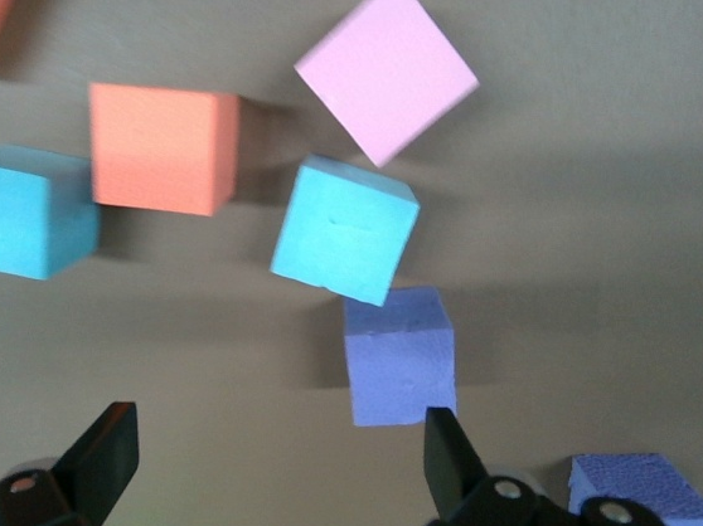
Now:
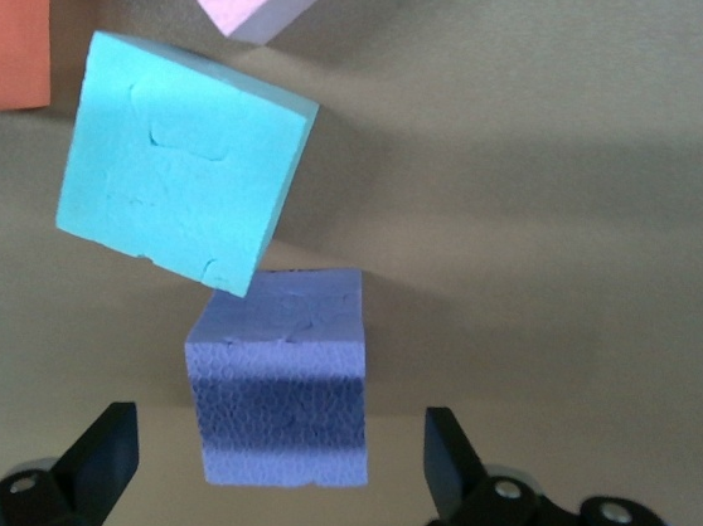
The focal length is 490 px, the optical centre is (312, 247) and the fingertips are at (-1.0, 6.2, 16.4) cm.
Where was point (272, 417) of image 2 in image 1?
[397, 379]
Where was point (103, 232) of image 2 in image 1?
[300, 273]
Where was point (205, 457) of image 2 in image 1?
[355, 407]
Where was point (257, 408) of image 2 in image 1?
[388, 373]
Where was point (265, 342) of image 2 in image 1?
[393, 333]
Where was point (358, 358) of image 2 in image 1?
[449, 338]
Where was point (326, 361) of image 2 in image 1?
[431, 341]
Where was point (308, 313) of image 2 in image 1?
[412, 314]
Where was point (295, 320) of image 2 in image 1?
[406, 318]
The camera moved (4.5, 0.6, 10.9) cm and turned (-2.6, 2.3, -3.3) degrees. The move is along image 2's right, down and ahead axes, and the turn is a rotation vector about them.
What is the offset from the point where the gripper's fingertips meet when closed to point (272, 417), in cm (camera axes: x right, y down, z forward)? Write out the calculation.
Match in image 1: (397, 379)
Lens distortion: small
With the camera's turn undone = (397, 379) rotated by (2.6, -2.3, 3.3) degrees = (369, 359)
Shift in x = 369 − 272 = 97 px
Pixels from centre = 369 − 312 = 57 px
Depth = (focal length × move right − pixels from centre × move ahead) / shift = (490 × 4.5 − 57 × 10.9) / 97 = (2205 − 621.3) / 97 = 1583.7 / 97 = 16.3 cm
Right of the camera = (x − centre x) × depth / focal length = (272 − 312) × 16.3 / 490 = -1.3 cm
Down from the camera = (y − centre y) × depth / focal length = (417 − 247) × 16.3 / 490 = 5.7 cm
From the fingertips = (right, down, depth) − fingertips = (-1.3, 5.7, 16.3) − (-1.0, 6.2, 16.4) = (-0.3, -0.5, -0.1) cm
If I closed now, would that point be between the fingertips? yes
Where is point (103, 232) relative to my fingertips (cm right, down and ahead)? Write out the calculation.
Match in image 1: (300, 273)
Lens distortion: small
With the camera's turn undone = (300, 273) rotated by (2.6, -2.3, 3.3) degrees = (279, 249)
Shift in x = 279 − 103 = 176 px
Pixels from centre = 279 − 312 = -33 px
Depth = (focal length × move right − pixels from centre × move ahead) / shift = (490 × 4.5 − (-33) × 10.9) / 176 = (2205 − (-359.7)) / 176 = 2564.7 / 176 = 14.6 cm
Right of the camera = (x − centre x) × depth / focal length = (103 − 312) × 14.6 / 490 = -6.2 cm
Down from the camera = (y − centre y) × depth / focal length = (232 − 247) × 14.6 / 490 = -0.4 cm
From the fingertips = (right, down, depth) − fingertips = (-6.2, -0.4, 14.6) − (-1.0, 6.2, 16.4) = (-5.2, -6.6, -1.8) cm
If I closed now, would that point be between the fingertips? no
